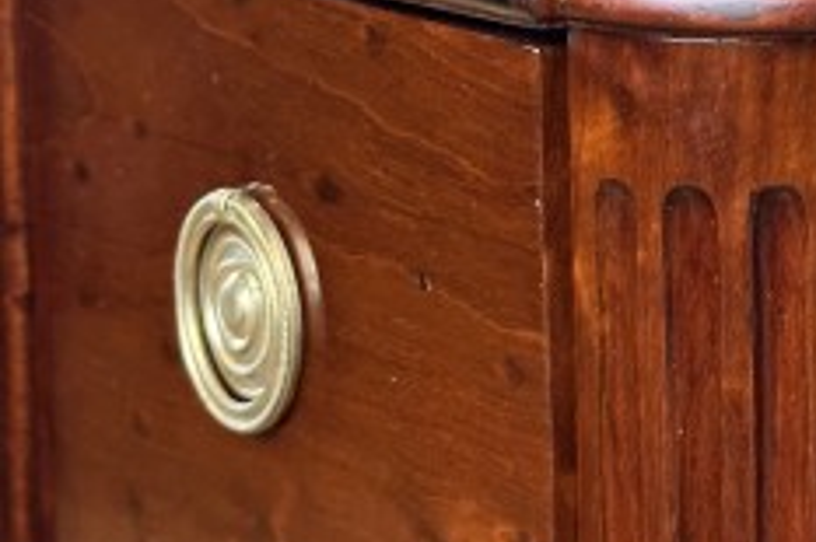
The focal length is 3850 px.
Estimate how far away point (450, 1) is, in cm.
90.6
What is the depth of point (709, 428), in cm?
85.8
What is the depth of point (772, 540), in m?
0.858
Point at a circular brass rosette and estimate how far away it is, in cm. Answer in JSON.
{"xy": [239, 309], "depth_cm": 100.2}
